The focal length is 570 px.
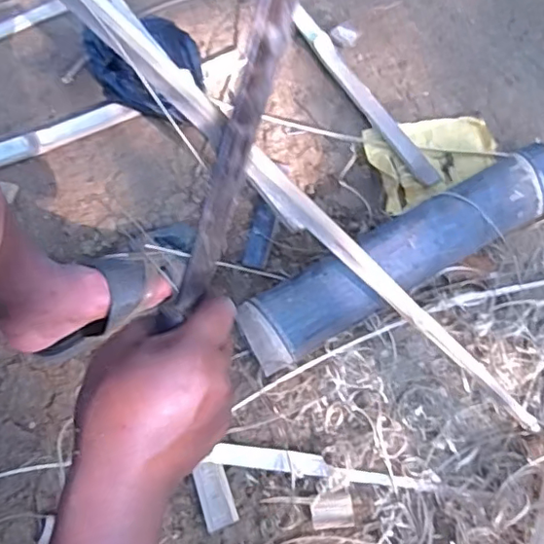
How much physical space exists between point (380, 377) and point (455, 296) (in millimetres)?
147

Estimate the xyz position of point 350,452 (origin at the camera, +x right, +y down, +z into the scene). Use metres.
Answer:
(0.097, 0.222, 0.688)

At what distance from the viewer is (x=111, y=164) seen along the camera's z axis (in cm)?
89.0

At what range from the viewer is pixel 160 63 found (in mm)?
321

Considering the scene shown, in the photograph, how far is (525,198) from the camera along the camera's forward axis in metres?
0.72

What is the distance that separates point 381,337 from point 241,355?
0.607 feet

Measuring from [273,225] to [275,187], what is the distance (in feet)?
1.37

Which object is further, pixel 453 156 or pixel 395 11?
pixel 395 11

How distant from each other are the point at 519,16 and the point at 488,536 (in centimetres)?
82.5

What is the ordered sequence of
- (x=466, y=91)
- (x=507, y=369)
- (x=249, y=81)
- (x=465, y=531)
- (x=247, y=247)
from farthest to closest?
(x=466, y=91)
(x=247, y=247)
(x=507, y=369)
(x=465, y=531)
(x=249, y=81)

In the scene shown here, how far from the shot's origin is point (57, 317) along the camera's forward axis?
0.70 meters

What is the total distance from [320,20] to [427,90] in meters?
0.24

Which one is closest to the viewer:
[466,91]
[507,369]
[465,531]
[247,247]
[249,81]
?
[249,81]

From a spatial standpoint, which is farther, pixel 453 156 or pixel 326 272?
pixel 453 156

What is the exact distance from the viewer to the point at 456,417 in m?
0.69

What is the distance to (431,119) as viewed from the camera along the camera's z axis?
875 millimetres

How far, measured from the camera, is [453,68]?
0.91m

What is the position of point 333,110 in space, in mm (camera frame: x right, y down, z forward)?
(98, -254, 907)

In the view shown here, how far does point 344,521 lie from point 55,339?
416 mm

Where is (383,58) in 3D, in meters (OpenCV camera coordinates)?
(0.183, -0.346, 0.933)

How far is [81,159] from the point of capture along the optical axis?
900 mm

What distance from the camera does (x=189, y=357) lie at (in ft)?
1.09

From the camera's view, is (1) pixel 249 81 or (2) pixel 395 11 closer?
(1) pixel 249 81
